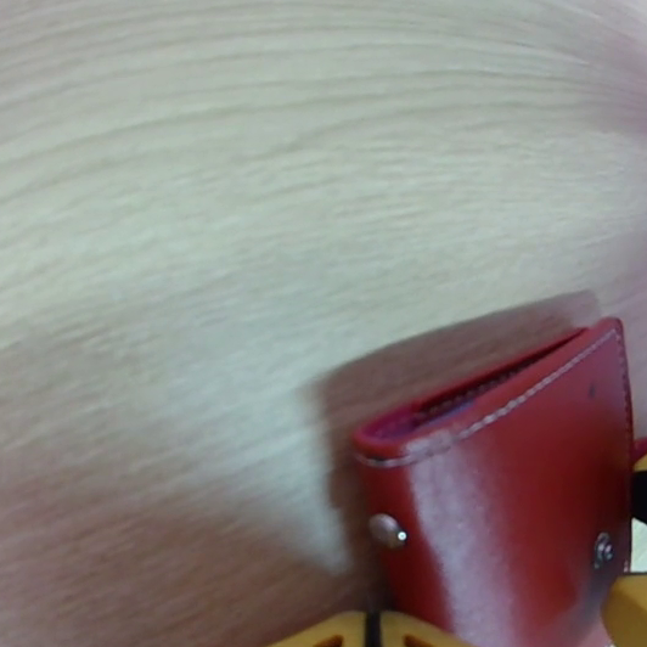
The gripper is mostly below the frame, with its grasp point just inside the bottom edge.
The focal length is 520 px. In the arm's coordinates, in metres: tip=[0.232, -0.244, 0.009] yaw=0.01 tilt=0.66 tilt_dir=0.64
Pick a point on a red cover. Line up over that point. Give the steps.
Red cover: at (501, 472)
Going straight down, the gripper lands at: (366, 620)
Gap right in the picture ≈ 0.016 m
Gap up in the picture ≈ 0.033 m
Picture right, in the arm's axes = (cos(yaw), sin(yaw)) = (cos(0.01), sin(0.01)) = (1.000, 0.010)
Picture up, in the arm's axes = (-sin(yaw), cos(yaw)) = (-0.010, 1.000)
Move = gap right × picture right + gap up × picture up = 0.016 × (1.000, 0.010) + 0.033 × (-0.010, 1.000) = (0.016, 0.033) m
Target = tip + move = (0.232, -0.244) + (0.016, 0.033) = (0.248, -0.211) m
Length of the move = √(0.016² + 0.033²) = 0.037 m
Lined up before the move (within 0.02 m)? 0.037 ≥ 0.02, so no
